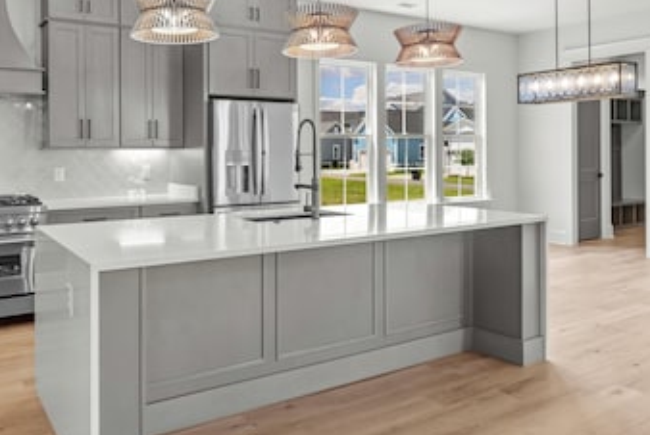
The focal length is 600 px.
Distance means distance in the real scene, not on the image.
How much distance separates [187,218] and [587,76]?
3543mm

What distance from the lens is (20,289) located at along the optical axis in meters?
4.25

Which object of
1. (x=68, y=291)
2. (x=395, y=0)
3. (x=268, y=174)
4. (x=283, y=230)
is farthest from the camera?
(x=395, y=0)

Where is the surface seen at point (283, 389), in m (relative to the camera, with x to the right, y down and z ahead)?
(-0.22, 0.85, 3.13)

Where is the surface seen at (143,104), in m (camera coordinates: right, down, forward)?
(-1.54, -0.95, 4.85)

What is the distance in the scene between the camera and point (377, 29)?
6.83 m

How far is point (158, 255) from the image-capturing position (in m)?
2.23

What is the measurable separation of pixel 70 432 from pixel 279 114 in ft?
10.5

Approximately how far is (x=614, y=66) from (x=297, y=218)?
9.69 ft

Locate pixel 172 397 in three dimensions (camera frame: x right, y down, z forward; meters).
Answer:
(-0.70, 0.80, 2.77)

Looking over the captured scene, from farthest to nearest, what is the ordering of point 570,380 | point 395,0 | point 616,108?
1. point 616,108
2. point 395,0
3. point 570,380

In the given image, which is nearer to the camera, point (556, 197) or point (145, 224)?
point (145, 224)

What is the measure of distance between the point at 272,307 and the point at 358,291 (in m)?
0.56

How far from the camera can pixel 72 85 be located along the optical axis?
14.7 ft

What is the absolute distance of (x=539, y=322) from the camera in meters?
3.83

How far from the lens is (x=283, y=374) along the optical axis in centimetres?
313

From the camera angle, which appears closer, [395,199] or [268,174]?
[268,174]

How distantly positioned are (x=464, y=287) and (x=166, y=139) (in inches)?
107

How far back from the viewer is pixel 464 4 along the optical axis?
259 inches

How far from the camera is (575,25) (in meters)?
7.66

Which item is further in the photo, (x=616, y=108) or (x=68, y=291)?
(x=616, y=108)

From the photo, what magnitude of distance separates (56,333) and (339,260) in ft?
4.70

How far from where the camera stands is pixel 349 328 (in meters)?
3.34
